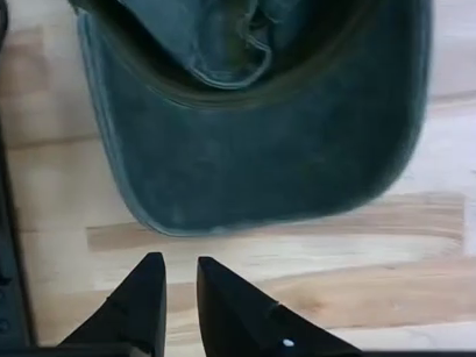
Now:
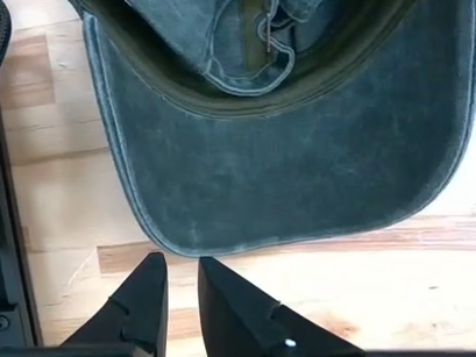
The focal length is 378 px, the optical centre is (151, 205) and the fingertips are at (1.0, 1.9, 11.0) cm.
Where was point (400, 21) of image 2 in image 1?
[364, 25]
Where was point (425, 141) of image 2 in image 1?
[384, 134]
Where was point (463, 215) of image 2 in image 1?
[418, 203]
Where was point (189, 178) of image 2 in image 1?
[173, 164]
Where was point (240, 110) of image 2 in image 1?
[221, 102]
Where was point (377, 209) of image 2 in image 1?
[342, 196]
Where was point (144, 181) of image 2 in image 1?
[132, 166]
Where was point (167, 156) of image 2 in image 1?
[153, 143]
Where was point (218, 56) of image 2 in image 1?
[201, 52]
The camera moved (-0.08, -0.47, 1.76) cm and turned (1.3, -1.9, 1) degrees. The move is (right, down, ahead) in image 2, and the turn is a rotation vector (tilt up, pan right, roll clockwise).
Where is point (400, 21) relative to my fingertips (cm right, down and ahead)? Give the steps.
Same point in image 1: (364, 25)
Lens distortion: small
Without the rotation = (364, 25) rotated by (-1.3, 1.9, -1) degrees = (375, 28)
Shift in x = 375 - 400 = -25 px
Pixels from centre = 375 - 151 = 224 px
Depth = (focal length * move right - pixels from centre * move ahead) / shift = (378 * (-0.08) - 224 * 1.76) / (-25) = (-30.24 - 394.24) / (-25) = -424.48 / (-25) = 17.0 cm
Right of the camera ≈ 11.4 cm
Down from the camera ≈ -8.4 cm
Offset = (right, down, depth) - fingertips = (11.4, -8.4, 17.0) - (1.0, 1.9, 11.0) = (10.4, -10.3, 6.0) cm
If I closed now, would that point be between the fingertips? no
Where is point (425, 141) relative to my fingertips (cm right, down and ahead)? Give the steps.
Same point in image 1: (384, 134)
Lens distortion: small
Without the rotation = (384, 134) rotated by (-1.3, 1.9, -1) degrees = (399, 137)
Shift in x = 399 - 425 = -26 px
Pixels from centre = 399 - 151 = 248 px
Depth = (focal length * move right - pixels from centre * move ahead) / shift = (378 * (-0.08) - 248 * 1.76) / (-26) = (-30.24 - 436.48) / (-26) = -466.72 / (-26) = 18.0 cm
Right of the camera ≈ 13.3 cm
Down from the camera ≈ -3.1 cm
Offset = (right, down, depth) - fingertips = (13.3, -3.1, 18.0) - (1.0, 1.9, 11.0) = (12.3, -5.0, 7.0) cm
If I closed now, would that point be between the fingertips? no
